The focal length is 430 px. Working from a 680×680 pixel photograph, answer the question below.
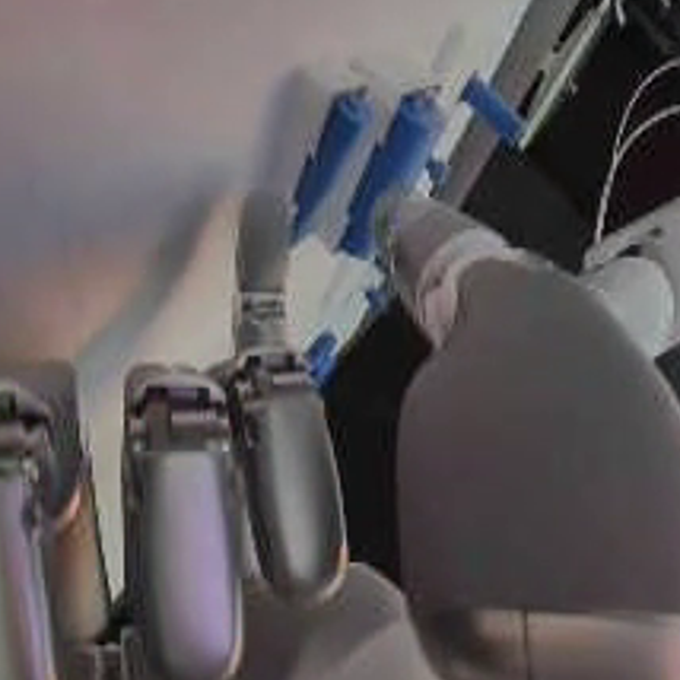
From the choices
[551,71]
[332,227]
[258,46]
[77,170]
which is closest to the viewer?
[77,170]

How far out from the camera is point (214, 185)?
0.12 meters

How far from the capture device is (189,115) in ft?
0.31

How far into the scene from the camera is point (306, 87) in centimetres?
12.5

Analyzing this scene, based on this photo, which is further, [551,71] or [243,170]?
[551,71]

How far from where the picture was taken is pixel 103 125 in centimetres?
7.4

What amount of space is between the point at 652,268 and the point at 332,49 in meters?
0.35

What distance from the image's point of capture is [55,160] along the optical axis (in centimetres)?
6.9

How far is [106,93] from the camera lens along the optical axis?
7.0cm

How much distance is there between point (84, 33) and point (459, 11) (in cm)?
18.3

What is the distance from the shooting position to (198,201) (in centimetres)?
11.7

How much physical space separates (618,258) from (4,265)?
431 mm

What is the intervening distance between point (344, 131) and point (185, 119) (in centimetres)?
5.2

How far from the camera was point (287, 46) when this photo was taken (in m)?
0.11

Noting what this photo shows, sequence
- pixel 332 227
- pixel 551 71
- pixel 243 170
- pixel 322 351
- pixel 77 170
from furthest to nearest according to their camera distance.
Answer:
pixel 551 71 > pixel 322 351 > pixel 332 227 > pixel 243 170 > pixel 77 170

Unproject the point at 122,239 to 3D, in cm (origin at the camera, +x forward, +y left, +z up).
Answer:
(9.9, 5.5, 2.0)

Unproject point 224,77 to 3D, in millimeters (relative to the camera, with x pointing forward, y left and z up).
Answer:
(95, 29, 52)

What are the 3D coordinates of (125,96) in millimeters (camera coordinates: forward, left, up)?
(75, 44, 39)

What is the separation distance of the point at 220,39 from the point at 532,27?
0.38 metres

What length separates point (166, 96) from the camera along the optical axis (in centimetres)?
8.4

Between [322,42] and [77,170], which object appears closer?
[77,170]

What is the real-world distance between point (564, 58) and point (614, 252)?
145.5 centimetres

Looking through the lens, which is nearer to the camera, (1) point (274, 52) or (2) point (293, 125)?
(1) point (274, 52)
